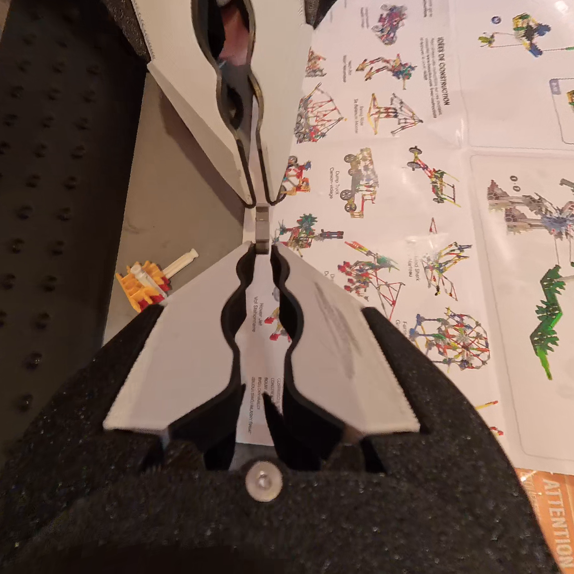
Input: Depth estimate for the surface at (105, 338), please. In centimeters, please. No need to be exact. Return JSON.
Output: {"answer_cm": 19}
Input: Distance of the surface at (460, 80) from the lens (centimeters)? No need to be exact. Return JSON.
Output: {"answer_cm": 23}
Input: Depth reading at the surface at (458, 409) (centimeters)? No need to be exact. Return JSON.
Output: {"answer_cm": 7}
